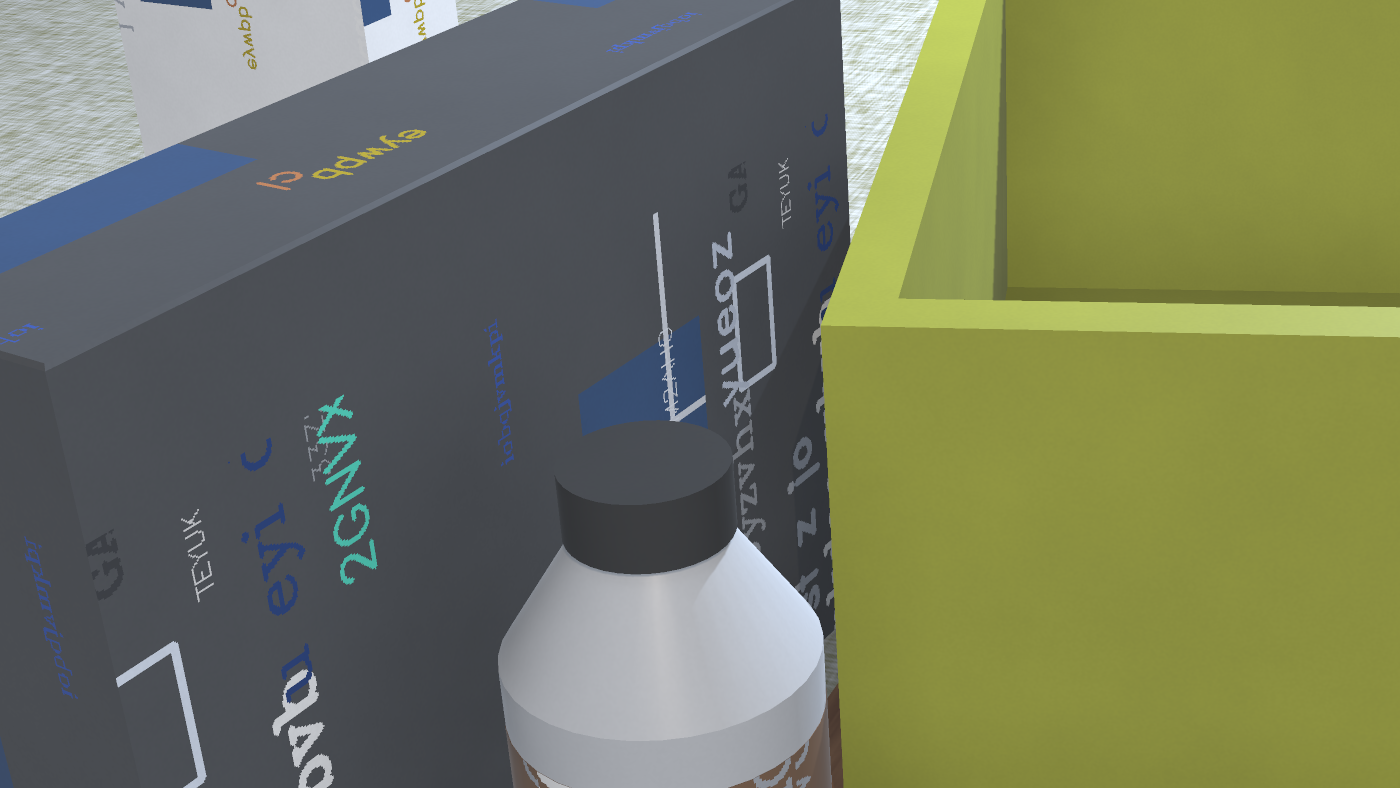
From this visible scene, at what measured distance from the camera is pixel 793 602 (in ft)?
1.190

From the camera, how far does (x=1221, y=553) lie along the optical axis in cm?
39.7

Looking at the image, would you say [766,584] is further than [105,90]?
No

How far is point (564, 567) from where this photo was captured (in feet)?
1.162

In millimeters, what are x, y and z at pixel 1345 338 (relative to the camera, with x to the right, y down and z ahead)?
(115, -10, 373)

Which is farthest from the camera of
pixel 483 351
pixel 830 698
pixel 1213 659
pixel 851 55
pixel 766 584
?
pixel 851 55

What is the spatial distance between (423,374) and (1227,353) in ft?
0.474

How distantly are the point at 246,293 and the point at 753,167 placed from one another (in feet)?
0.478

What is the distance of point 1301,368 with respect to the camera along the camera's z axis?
1.239ft

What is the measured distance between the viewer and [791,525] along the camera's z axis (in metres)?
0.490

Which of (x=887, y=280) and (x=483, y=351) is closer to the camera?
(x=483, y=351)

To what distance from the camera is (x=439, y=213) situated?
365mm

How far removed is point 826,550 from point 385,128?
17.4 cm

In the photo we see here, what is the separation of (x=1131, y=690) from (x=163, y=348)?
204 millimetres

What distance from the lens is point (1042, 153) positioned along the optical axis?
66.9 cm

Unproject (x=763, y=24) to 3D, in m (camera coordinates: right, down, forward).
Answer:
(0.013, -0.077, 0.438)

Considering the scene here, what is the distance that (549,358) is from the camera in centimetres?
39.9
